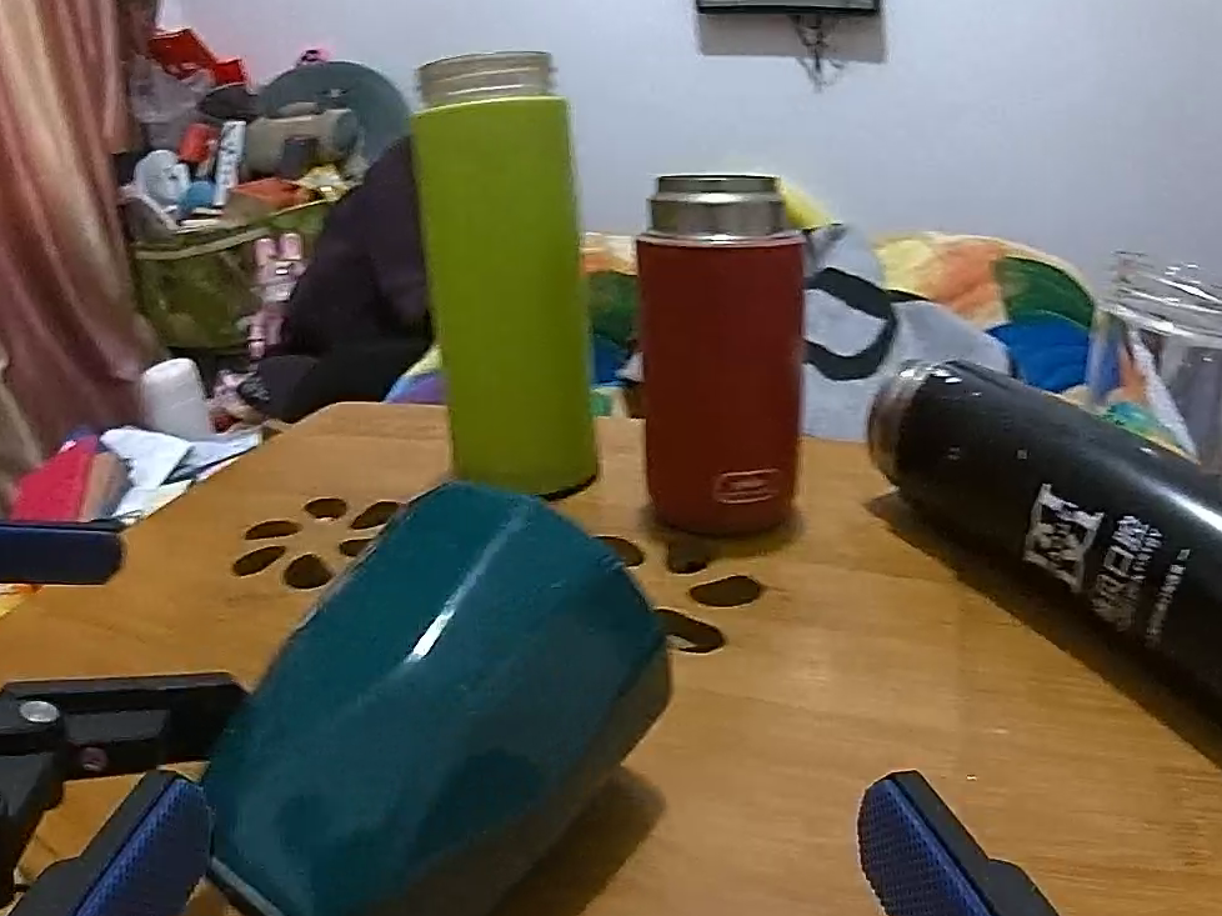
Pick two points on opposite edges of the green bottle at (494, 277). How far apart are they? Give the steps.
Real span ≈ 5.9 cm
Opposite edges: (430, 284), (581, 269)
Apparent span = √((581 - 430)² + (284 - 269)²) = 152 px
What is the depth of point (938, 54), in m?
1.203
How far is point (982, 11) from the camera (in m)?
1.098
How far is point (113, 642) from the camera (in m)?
0.255
